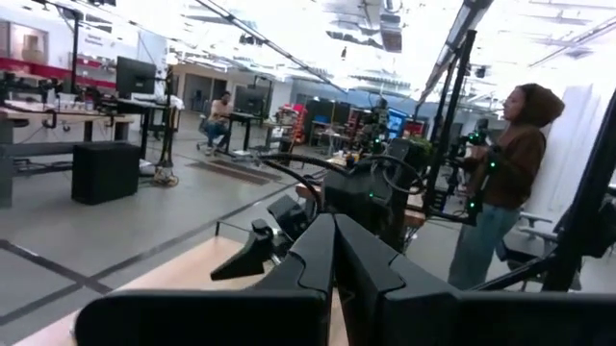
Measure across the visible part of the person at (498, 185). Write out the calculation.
Physical size ≈ 35.4 cm
Edges: (471, 175), (528, 197)
Apparent size = √((528 - 471)² + (197 - 175)²) = 61 px
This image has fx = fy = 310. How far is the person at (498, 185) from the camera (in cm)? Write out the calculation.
Distance from the camera = focal length × physical size / apparent size = 310 × 35.4 / 61 = 179.9 cm
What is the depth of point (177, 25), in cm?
517.8
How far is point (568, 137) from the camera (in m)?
3.644
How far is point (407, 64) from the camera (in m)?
5.020
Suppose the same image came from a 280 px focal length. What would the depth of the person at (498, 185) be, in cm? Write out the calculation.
Distance from the camera = focal length × physical size / apparent size = 280 × 35.4 / 61 = 162.5 cm
